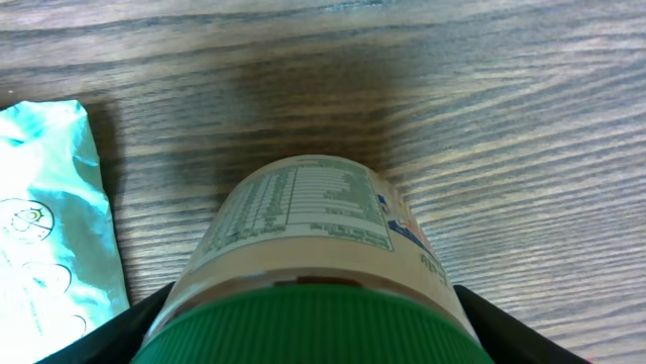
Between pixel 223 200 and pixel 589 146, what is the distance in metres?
0.120

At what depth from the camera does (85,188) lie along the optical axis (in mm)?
90

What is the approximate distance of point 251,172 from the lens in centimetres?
10.6

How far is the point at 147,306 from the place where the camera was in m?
0.075

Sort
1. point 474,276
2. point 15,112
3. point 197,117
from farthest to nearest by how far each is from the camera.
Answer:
1. point 474,276
2. point 197,117
3. point 15,112

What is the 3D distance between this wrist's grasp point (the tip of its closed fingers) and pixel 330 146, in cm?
4.7

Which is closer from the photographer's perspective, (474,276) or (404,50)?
(404,50)

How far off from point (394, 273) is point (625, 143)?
9.8 centimetres

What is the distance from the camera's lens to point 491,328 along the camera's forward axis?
7.0cm

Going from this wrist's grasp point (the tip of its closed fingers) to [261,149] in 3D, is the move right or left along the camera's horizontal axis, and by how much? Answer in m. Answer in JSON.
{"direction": "left", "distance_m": 0.018}

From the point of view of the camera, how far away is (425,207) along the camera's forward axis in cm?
11.2

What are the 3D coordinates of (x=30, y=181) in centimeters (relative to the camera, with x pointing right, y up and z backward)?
(-7.1, 0.0, -7.9)

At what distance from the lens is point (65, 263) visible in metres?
0.089

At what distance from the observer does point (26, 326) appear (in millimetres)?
99

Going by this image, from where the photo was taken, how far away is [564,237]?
11.6 centimetres

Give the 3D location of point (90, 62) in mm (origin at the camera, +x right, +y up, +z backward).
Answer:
(-66, 34, -93)

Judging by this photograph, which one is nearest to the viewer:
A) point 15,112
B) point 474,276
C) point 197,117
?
point 15,112

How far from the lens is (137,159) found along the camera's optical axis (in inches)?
4.11

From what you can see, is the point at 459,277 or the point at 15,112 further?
the point at 459,277

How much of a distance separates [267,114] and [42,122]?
2.21 inches

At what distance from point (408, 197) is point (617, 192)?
0.071 meters

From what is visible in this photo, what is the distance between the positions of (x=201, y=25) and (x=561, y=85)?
0.347 ft

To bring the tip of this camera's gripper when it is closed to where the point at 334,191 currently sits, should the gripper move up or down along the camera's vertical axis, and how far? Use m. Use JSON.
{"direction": "up", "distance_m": 0.032}

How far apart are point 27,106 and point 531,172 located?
14.4 centimetres

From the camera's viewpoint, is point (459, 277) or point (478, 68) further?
point (459, 277)

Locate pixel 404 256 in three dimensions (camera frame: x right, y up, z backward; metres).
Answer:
(0.017, -0.015, -0.066)

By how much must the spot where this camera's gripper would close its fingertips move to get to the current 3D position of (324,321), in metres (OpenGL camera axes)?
(0.001, 0.014, 0.046)
